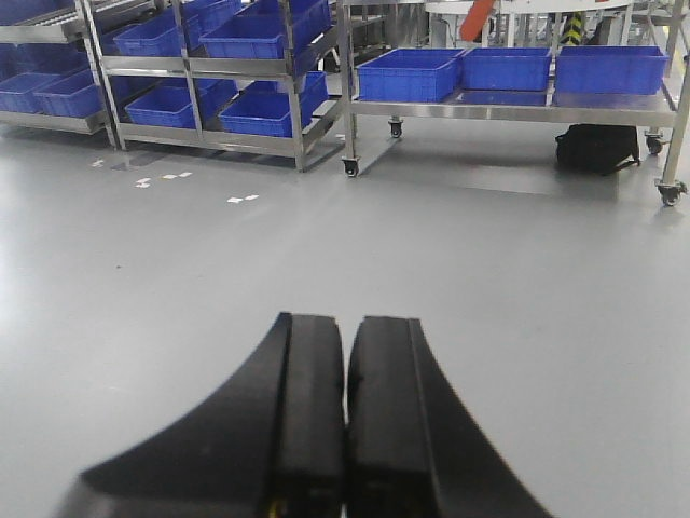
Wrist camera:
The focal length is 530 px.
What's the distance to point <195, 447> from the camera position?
The camera is 3.0 in from point <195, 447>.
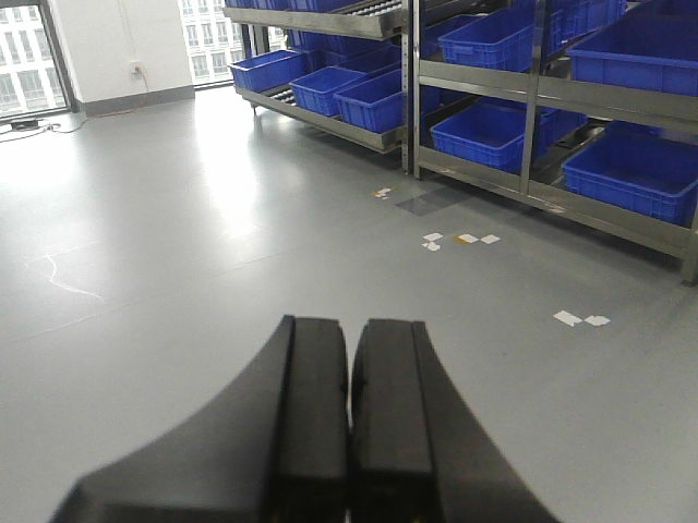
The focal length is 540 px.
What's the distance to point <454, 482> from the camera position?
The camera is 2.9 in from point <454, 482>.
